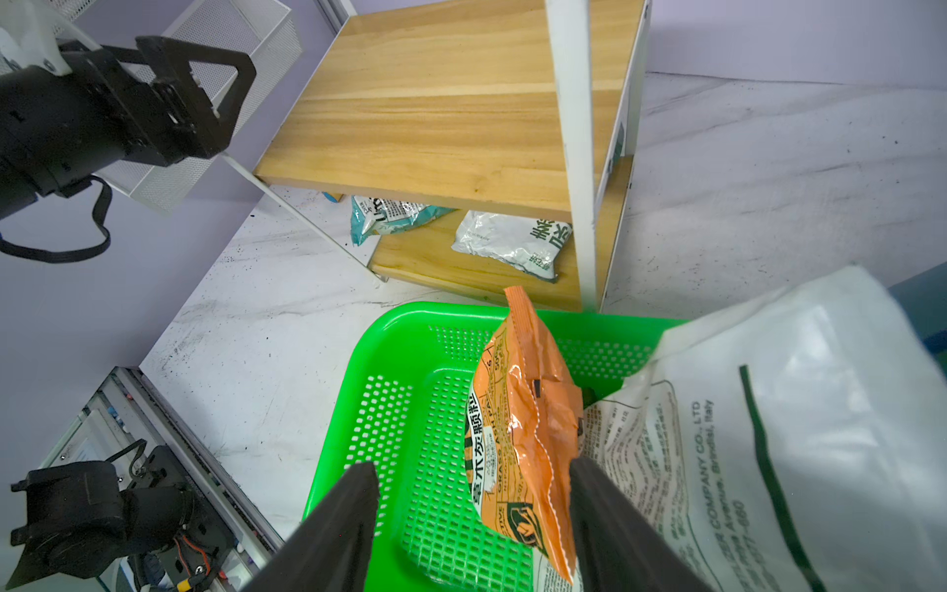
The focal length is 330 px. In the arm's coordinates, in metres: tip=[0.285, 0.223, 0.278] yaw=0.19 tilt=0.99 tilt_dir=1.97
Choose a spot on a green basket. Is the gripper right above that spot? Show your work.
Green basket: pixel (396, 426)
Where the gripper would land: (525, 480)
Gap right in the picture ≈ -0.153 m
Gap up in the picture ≈ 0.047 m
Picture right, in the arm's axes = (cos(yaw), sin(yaw)) = (cos(0.19), sin(0.19)) = (0.982, 0.189)
Picture up, in the arm's axes = (-sin(yaw), cos(yaw)) = (-0.189, 0.982)
Move = gap right · picture right + gap up · picture up = -0.153 · (0.982, 0.189) + 0.047 · (-0.189, 0.982) = (-0.159, 0.017) m
Goal = tip + move = (0.285, 0.223) + (-0.159, 0.017) = (0.126, 0.240) m
Length of the move = √((-0.159)² + 0.017²) = 0.160 m
Lined up (within 0.02 m)? 0.160 ≥ 0.02, so no
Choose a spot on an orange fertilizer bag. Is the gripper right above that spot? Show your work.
Orange fertilizer bag: pixel (524, 401)
Where the gripper would land: (525, 480)
Gap right in the picture ≈ 0.002 m
Gap up in the picture ≈ 0.038 m
Picture right, in the arm's axes = (cos(yaw), sin(yaw)) = (cos(0.19), sin(0.19)) = (0.982, 0.189)
Picture up, in the arm's axes = (-sin(yaw), cos(yaw)) = (-0.189, 0.982)
Move = gap right · picture right + gap up · picture up = 0.002 · (0.982, 0.189) + 0.038 · (-0.189, 0.982) = (-0.005, 0.038) m
Goal = tip + move = (0.285, 0.223) + (-0.005, 0.038) = (0.280, 0.261) m
Length of the move = √((-0.005)² + 0.038²) = 0.038 m
Lined up (within 0.02 m)? 0.038 ≥ 0.02, so no
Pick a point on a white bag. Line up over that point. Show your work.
White bag: pixel (771, 440)
Where the gripper would land: (525, 480)
Gap right in the picture ≈ 0.082 m
Gap up in the picture ≈ 0.011 m
Picture right, in the arm's axes = (cos(yaw), sin(yaw)) = (cos(0.19), sin(0.19)) = (0.982, 0.189)
Picture up, in the arm's axes = (-sin(yaw), cos(yaw)) = (-0.189, 0.982)
Move = gap right · picture right + gap up · picture up = 0.082 · (0.982, 0.189) + 0.011 · (-0.189, 0.982) = (0.078, 0.026) m
Goal = tip + move = (0.285, 0.223) + (0.078, 0.026) = (0.363, 0.249) m
Length of the move = √(0.078² + 0.026²) = 0.082 m
Lined up already (within 0.02 m)? 0.082 ≥ 0.02, so no
